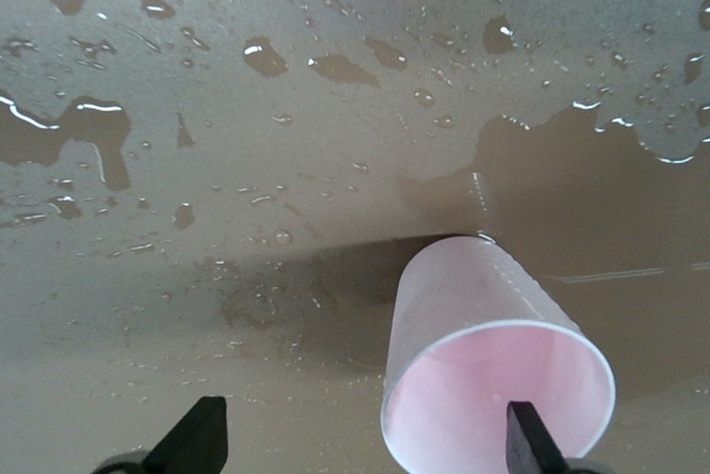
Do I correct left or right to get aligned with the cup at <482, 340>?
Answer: Right
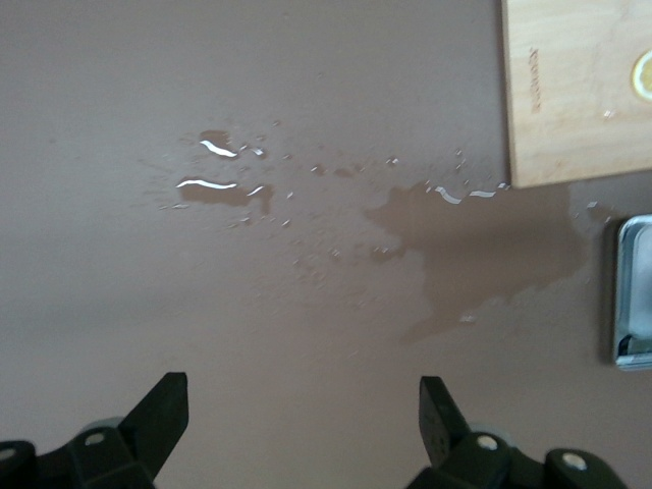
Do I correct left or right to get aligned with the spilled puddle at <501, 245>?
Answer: Right
